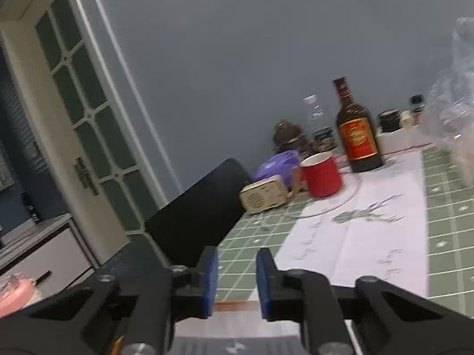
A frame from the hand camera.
**In an upside-down mirrored copy of this picture, flipped only top to bottom, which half holds the red mug @ x=321, y=174: left or right?**
right

**If the camera were centred on the dark bottle @ x=359, y=129 and should pan to centre the purple lid @ x=279, y=163, which pan direction would be an error, right or left?**
right

**Panning which way, right or left, would carry the red mug @ x=321, y=174 out of view before it ever reaches the centre?**
left

**Which side of the purple lid @ x=279, y=163 is the midpoint between the dark bottle @ x=359, y=129 and the purple lid @ x=279, y=163, right or left?**
right

